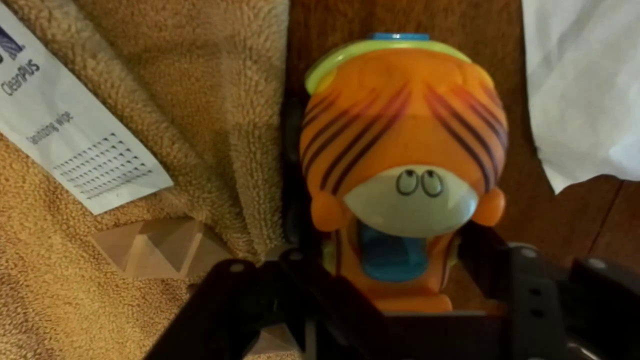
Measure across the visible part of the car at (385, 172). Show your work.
Actual size ≈ 6.7 cm
Edge pixels: (302, 171), (500, 175)
Apparent size = √((500 - 302)² + (175 - 171)²) = 198 px
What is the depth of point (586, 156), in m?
0.181
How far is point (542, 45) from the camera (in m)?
0.162
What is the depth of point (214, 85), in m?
0.152
